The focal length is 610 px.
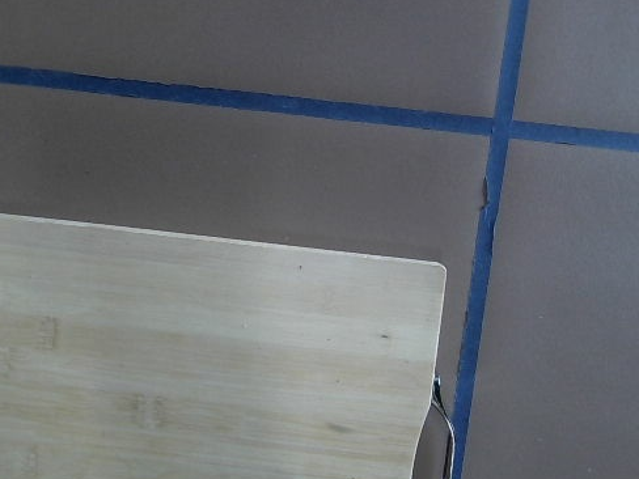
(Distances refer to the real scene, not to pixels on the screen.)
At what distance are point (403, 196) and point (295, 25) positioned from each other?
11.6 cm

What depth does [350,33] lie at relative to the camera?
345 millimetres

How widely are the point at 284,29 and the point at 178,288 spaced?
15.9 centimetres

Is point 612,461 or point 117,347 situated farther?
point 612,461

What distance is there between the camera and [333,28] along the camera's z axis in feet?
1.132

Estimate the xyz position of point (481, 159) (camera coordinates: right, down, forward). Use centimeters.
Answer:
(9.3, -4.6, 35.1)

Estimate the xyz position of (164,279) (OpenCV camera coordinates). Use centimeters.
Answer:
(-8.8, 2.3, 34.0)

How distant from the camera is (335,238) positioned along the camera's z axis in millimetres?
352

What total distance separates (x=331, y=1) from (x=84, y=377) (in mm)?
256

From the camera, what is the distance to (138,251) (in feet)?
1.115

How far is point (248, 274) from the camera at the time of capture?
34.1 cm

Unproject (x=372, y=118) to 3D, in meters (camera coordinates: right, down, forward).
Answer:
(0.030, -0.070, 0.349)

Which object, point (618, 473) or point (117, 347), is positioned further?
point (618, 473)

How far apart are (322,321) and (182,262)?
0.086 metres

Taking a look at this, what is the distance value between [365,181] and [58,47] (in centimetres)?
19.2

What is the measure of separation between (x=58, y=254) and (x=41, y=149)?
0.205ft

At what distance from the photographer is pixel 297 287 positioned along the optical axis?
0.342m

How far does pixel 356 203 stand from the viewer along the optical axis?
13.84 inches

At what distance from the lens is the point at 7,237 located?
33.8 centimetres

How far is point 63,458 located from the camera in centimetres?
34.5
